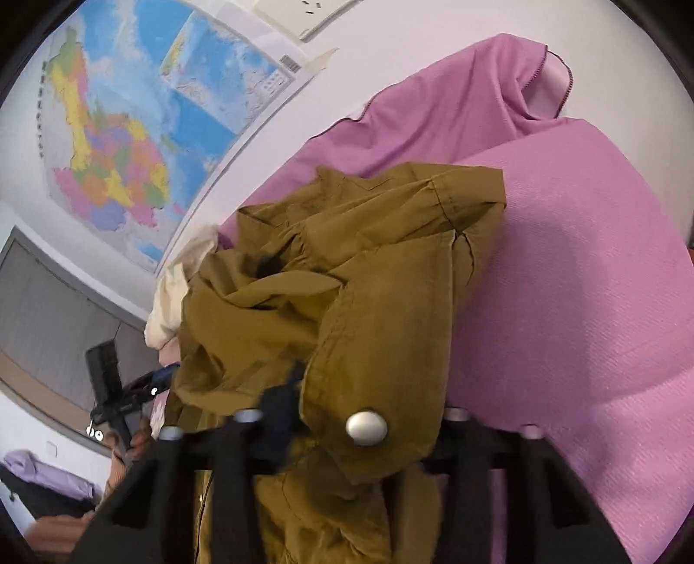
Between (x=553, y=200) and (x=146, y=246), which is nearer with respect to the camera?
(x=553, y=200)

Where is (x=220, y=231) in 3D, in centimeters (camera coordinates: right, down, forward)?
(-27.7, -13.8, 51.7)

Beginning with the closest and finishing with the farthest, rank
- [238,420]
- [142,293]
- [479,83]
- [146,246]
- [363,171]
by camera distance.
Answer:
[238,420]
[479,83]
[363,171]
[146,246]
[142,293]

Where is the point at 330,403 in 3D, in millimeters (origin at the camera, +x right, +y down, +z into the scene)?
(-6, 34, 80)

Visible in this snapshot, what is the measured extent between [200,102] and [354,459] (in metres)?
0.450

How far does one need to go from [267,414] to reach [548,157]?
214mm

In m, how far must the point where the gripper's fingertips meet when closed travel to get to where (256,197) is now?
0.389

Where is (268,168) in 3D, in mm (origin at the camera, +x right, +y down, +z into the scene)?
(-129, -202, 382)

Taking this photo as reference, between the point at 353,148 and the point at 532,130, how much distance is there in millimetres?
215

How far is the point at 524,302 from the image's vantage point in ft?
0.347

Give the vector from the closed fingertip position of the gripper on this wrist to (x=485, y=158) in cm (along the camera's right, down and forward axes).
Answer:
(10.5, -14.3, 4.1)

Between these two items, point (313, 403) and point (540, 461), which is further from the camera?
point (313, 403)

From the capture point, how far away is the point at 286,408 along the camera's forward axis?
0.260ft

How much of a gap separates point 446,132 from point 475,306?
227 millimetres

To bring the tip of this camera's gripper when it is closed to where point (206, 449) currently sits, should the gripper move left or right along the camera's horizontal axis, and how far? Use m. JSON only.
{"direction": "left", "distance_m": 0.044}

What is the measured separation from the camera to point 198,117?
295 mm

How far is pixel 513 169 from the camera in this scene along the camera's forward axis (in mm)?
145

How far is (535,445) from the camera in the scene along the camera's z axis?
0.055 meters

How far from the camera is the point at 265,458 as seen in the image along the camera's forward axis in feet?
0.204

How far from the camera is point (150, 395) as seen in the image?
1.034 ft

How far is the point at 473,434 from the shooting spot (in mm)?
65

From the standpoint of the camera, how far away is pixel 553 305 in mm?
95

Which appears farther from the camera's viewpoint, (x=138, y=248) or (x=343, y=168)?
(x=138, y=248)

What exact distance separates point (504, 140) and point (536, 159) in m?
0.071

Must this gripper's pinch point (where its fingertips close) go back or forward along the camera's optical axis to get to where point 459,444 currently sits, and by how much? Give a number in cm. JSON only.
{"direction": "back", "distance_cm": 6.8}

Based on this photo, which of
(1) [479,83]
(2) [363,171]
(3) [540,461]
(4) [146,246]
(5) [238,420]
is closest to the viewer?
(3) [540,461]

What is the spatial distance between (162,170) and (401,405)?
22.52 inches
